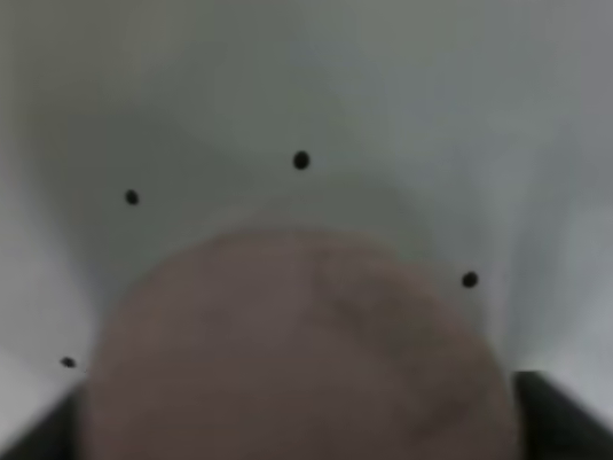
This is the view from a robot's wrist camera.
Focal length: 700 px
- From where this photo was taken, how far away is the spot at pixel (332, 131)? (in centimeters)
- approximately 13 centimeters
- Report the depth value at the spot at pixel (330, 188). (in centimeters)
- approximately 13 centimeters
- does the camera sit more than 6 centimeters from the spot at pixel (558, 57)
(Y/N)
- Y
- What is the depth value of the spot at pixel (150, 62)? (in centimeters)
- approximately 13 centimeters
- How much distance lies between the spot at pixel (432, 85) and the spot at pixel (150, 62), point to point? (in centimeters)
- approximately 5 centimeters
- How much distance separates the camera from the spot at pixel (61, 228)? (in centimeters)
- approximately 14 centimeters
- Find the real distance, not the image one, between the spot at pixel (330, 188) and the spot at pixel (558, 57). (in centimeters)
- approximately 5 centimeters
